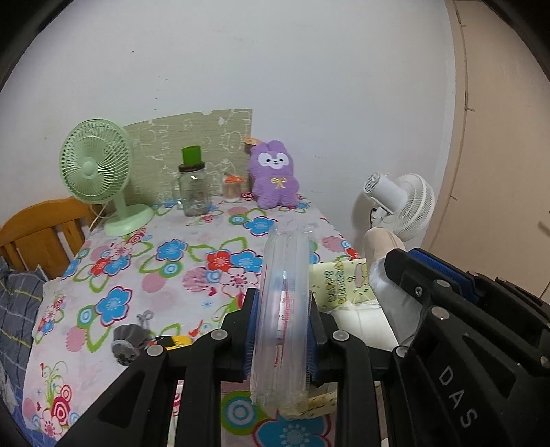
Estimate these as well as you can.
please estimate depth for the surface at 343,283
Use cm. Just the number. 26.6
quick check: the surface at 417,269 or the surface at 365,139 closer to cam? surface at 417,269
Depth reading at the surface at 284,118 in cm? Just the number. 61.1
From the camera's point of view, is the surface at 249,364 or the surface at 325,283 farther away? surface at 325,283
Depth to the surface at 237,180, please. Use cm. Just the number. 57.8
